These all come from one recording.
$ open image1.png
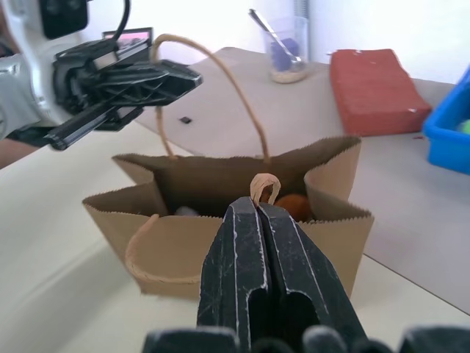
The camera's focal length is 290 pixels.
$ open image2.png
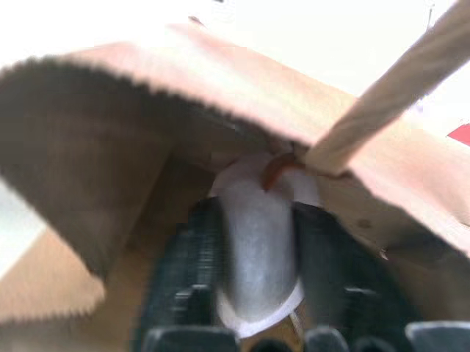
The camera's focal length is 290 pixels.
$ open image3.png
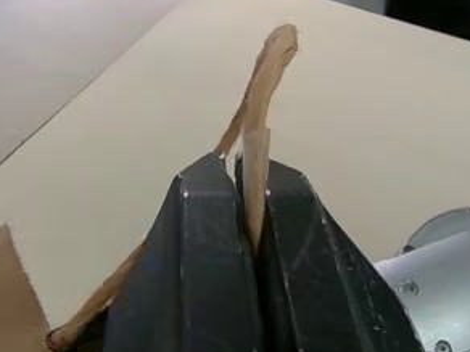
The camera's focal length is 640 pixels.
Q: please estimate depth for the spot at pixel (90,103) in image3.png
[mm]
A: 441 mm
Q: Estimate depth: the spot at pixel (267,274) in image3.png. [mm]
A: 69 mm
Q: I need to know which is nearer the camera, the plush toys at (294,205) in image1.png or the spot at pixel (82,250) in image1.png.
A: the plush toys at (294,205) in image1.png
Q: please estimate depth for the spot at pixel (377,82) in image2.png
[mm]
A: 64 mm
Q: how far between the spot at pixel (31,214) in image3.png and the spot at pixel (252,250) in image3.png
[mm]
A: 296 mm
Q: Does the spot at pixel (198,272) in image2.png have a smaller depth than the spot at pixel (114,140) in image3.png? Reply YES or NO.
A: YES
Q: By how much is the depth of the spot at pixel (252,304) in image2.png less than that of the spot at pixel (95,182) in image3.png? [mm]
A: 295 mm
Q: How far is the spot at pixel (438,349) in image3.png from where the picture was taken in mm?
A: 202 mm
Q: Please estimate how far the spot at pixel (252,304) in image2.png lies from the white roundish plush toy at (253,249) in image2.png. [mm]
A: 16 mm
